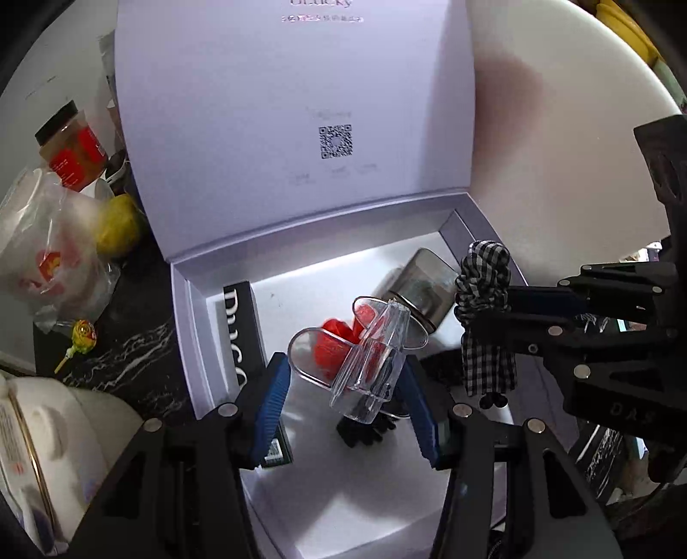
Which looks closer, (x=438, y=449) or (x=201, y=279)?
(x=438, y=449)

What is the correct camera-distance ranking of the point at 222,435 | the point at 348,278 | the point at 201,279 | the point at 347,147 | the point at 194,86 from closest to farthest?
the point at 222,435 → the point at 194,86 → the point at 347,147 → the point at 201,279 → the point at 348,278

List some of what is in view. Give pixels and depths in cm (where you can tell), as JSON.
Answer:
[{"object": "plastic bag", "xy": [43, 250]}, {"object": "long black carton", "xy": [241, 318], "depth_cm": 15.5}, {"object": "smoky grey case", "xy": [425, 284], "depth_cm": 17.0}, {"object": "clear plastic hair clip", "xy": [369, 357]}, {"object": "open lilac box", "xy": [189, 344], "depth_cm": 12.4}, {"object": "jar", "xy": [69, 151]}]

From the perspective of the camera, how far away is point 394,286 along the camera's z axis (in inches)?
6.66

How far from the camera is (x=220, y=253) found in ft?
0.475

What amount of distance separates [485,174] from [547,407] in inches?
7.67

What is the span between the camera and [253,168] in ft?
0.401

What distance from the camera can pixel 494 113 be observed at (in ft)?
0.445

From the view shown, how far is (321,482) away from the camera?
14.2cm

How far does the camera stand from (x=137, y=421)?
0.398 feet

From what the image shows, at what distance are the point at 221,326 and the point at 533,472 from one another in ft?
0.628

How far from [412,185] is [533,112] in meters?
0.109

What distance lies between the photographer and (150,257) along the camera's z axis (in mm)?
193

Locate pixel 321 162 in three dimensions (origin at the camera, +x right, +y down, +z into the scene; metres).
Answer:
(-0.012, -0.071, 0.135)

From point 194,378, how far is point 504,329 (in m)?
0.157

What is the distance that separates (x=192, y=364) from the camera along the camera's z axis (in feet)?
0.390

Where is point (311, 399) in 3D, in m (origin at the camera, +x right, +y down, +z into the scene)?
(-0.021, 0.072, 0.165)

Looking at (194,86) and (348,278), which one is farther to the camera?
(348,278)
